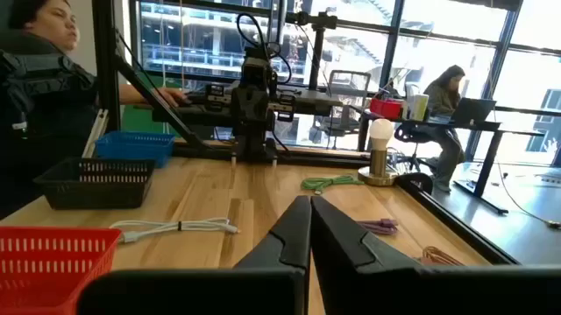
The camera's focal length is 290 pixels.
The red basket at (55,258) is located 34.3 centimeters from the end effector's fingertips.
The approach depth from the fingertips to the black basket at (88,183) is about 29.5 centimeters.
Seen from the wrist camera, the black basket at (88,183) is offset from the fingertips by 31.2 centimeters to the left.
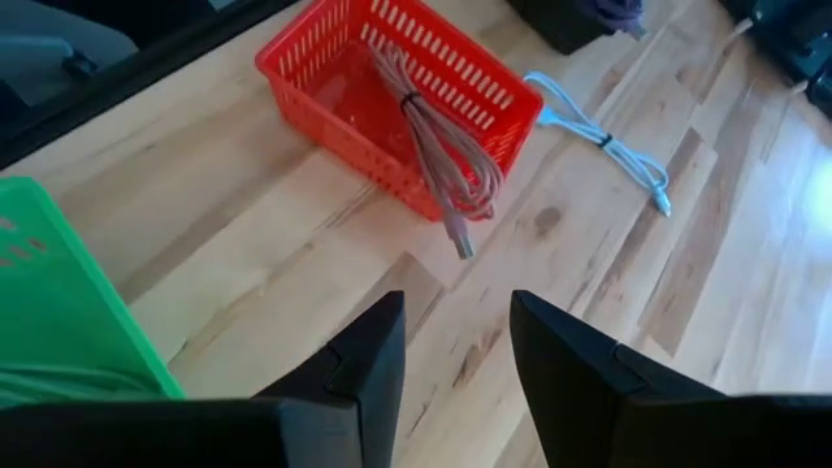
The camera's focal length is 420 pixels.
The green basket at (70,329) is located 20.2 centimeters from the end effector's fingertips.
